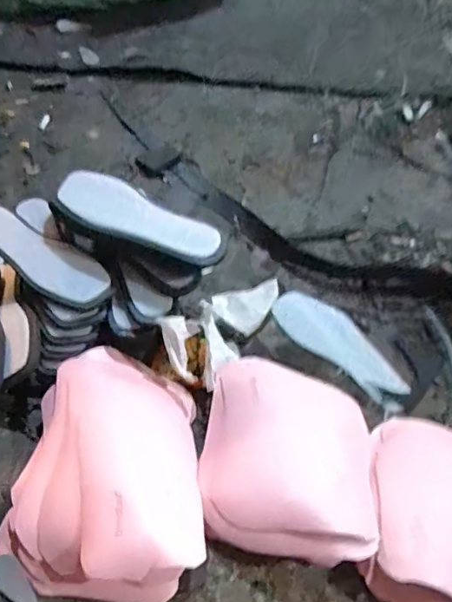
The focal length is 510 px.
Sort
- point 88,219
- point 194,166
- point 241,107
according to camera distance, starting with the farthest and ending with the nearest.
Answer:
point 241,107 → point 194,166 → point 88,219

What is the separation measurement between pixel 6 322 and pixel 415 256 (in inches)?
25.69

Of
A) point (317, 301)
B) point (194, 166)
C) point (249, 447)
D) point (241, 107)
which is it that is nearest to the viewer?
point (249, 447)

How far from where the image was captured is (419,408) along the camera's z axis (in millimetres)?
761

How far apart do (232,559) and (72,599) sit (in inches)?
7.36

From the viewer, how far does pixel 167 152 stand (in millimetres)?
1045

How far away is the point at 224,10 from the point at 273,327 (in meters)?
0.905

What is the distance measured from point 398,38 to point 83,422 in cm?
111.3

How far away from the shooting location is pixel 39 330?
680 millimetres

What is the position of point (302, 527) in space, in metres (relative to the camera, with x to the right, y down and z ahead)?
(0.082, 0.241, 0.528)

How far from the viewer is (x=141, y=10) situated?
51.66 inches

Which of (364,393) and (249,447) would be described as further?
(364,393)

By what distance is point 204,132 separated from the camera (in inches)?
42.72

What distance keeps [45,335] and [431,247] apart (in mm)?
636

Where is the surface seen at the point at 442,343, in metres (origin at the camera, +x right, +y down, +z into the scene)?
(0.309, 0.076, 0.840)

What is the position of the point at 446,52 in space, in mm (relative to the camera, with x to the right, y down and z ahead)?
(417, -466, 1298)

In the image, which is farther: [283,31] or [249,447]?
[283,31]

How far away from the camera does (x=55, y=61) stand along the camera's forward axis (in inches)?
47.58

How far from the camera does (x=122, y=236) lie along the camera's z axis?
71.8 centimetres

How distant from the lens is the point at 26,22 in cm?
129.3

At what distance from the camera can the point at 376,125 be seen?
3.781 ft

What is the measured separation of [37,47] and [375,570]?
1230 mm

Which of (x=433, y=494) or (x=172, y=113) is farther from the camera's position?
(x=172, y=113)
